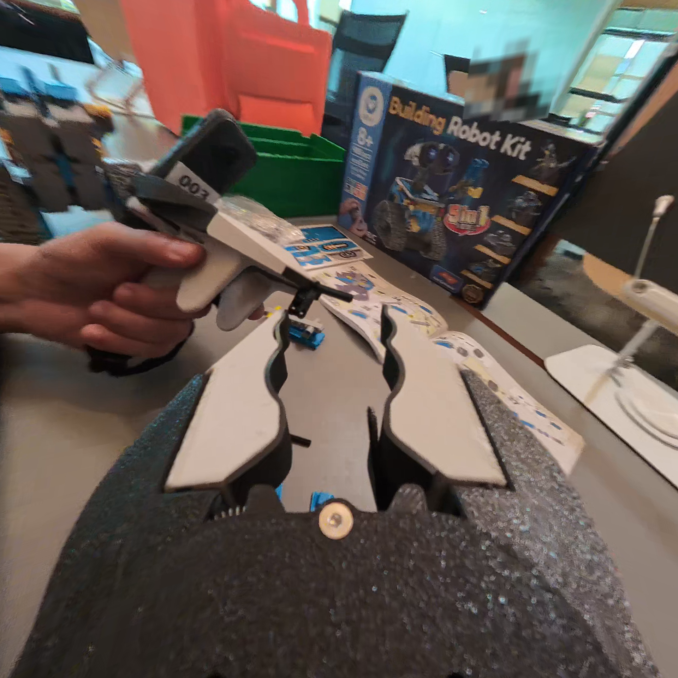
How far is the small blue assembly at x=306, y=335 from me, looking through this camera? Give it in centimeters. Depth: 29.7 centimeters.
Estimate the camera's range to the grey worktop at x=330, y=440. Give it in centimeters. Roughly 23.5 centimeters.
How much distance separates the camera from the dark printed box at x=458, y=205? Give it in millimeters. Approximately 393 millimeters.
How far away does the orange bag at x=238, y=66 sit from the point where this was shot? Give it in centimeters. I'd estimate 50.9 centimeters.
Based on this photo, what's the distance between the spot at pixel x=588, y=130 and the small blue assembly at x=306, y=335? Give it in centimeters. That's roughly 449.9 centimeters.
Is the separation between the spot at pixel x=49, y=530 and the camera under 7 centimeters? Nope
